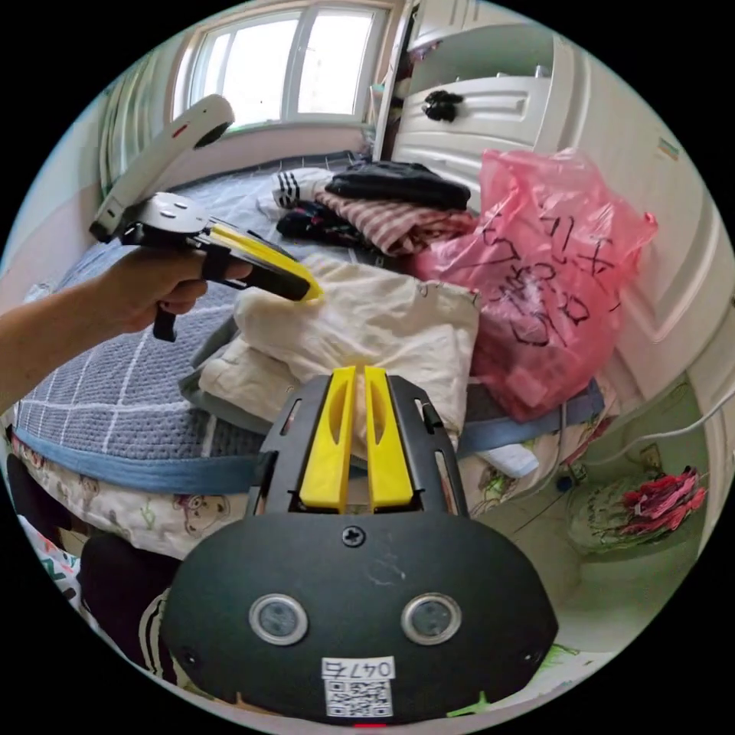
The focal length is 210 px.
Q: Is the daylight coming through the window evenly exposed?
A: No, the window panes are so bright that they look washed out to white.
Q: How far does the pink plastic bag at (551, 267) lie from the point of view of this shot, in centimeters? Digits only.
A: 23.1
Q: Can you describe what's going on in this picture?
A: In a fisheye view of a bedroom, a hand holds a gripper with yellow jaws over folded clothes on a bed, while a second yellow-jawed gripper reaches in from the bottom near a pink plastic bag.
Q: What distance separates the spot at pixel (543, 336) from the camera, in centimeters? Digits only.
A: 22.5
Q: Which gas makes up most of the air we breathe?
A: Nitrogen
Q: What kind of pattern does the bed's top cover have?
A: It has thin pale lines crossing to form a large grid.
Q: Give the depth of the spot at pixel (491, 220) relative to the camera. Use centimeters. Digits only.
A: 26.9
